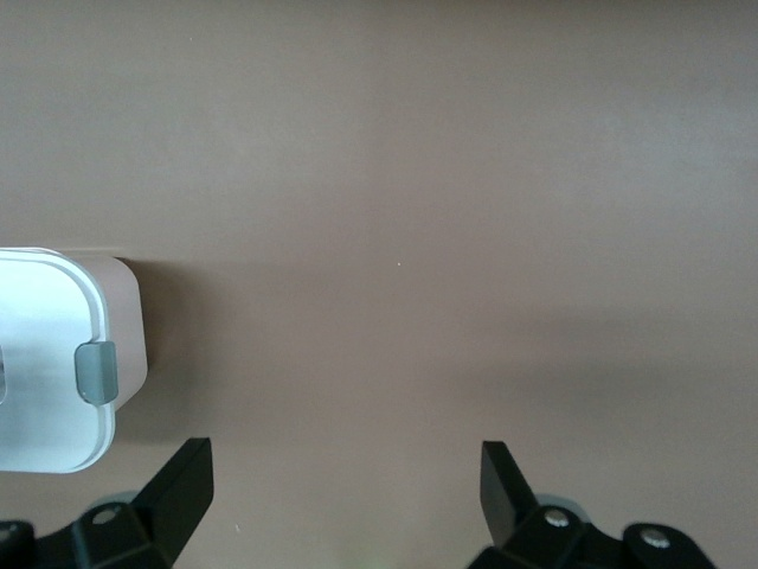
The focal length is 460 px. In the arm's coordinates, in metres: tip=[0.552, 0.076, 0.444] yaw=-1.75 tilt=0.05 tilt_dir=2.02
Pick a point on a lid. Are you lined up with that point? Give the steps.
Lid: at (59, 385)
Where the gripper would land: (383, 283)
Offset right in the image: about -0.333 m
Offset up in the image: about -0.081 m
Image right, in the arm's axes = (cos(yaw), sin(yaw)) = (cos(-1.75), sin(-1.75)) = (-0.178, -0.984)
Image up, in the arm's axes = (-sin(yaw), cos(yaw)) = (0.984, -0.178)
Move = offset right * image right + offset up * image up = -0.333 * (-0.178, -0.984) + (-0.081) * (0.984, -0.178) = (-0.020, 0.342) m
Target = tip + move = (0.552, 0.076) + (-0.020, 0.342) = (0.532, 0.418) m
Distance to move = sqrt((-0.020)^2 + 0.342^2) = 0.343 m
Lined up (within 0.02 m)? 0.343 >= 0.02, so no
